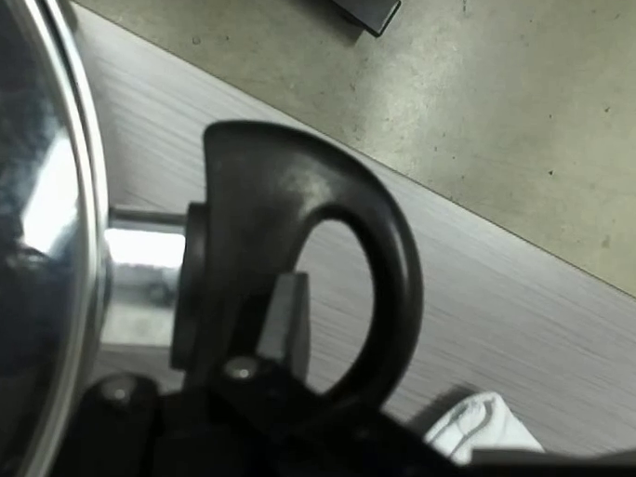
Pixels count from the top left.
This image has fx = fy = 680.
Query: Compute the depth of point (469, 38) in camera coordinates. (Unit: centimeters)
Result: That's 125.6 cm.
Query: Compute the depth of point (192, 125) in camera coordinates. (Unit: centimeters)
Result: That's 25.3 cm.
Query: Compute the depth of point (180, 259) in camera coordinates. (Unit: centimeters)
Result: That's 16.7 cm.
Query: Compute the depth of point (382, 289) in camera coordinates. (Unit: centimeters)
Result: That's 15.6 cm.
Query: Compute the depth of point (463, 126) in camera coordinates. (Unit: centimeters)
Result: That's 128.7 cm.
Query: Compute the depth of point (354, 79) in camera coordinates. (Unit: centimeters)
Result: That's 122.9 cm.
